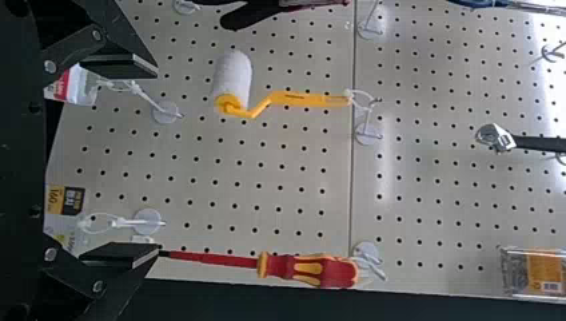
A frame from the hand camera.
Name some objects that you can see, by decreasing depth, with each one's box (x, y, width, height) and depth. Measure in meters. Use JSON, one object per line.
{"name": "white pegboard hook", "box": [541, 41, 25, 22], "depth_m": 0.482}
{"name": "white pegboard hook", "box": [356, 0, 27, 40], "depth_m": 0.460}
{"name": "white pegboard hook", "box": [344, 90, 39, 56], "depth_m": 0.419}
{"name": "white pegboard hook", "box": [97, 80, 87, 44], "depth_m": 0.397}
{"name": "black handled tool", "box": [475, 123, 91, 31], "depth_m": 0.386}
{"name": "white pegboard hook", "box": [350, 242, 37, 46], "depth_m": 0.383}
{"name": "white pegboard hook", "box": [77, 209, 90, 26], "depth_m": 0.361}
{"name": "clear plastic package", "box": [499, 246, 67, 54], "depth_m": 0.360}
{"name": "yellow paint roller", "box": [212, 49, 139, 70], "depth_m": 0.299}
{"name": "yellow black package", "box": [47, 186, 38, 31], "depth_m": 0.289}
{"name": "red yellow screwdriver", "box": [160, 251, 199, 38], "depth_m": 0.277}

